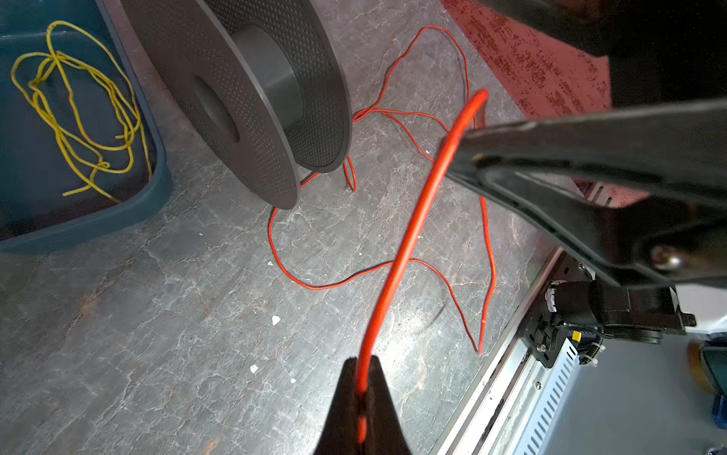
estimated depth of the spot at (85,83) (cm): 27.5
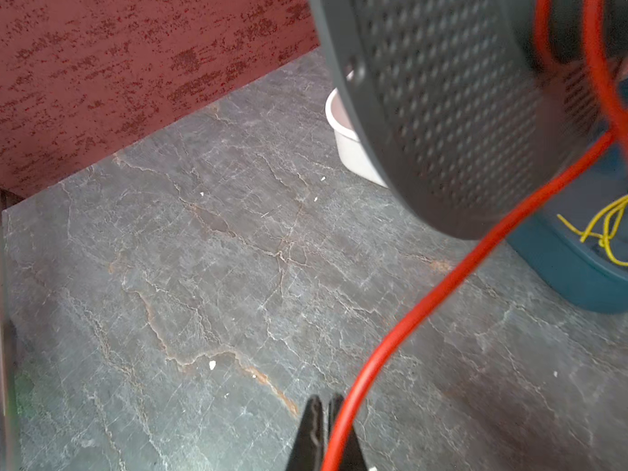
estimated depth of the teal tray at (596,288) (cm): 20.3
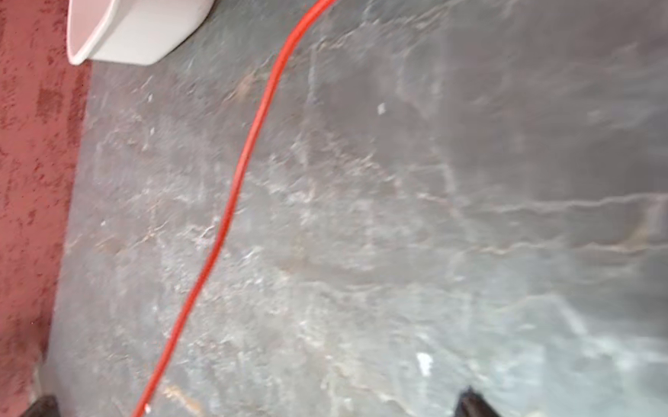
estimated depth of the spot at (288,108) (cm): 23.6
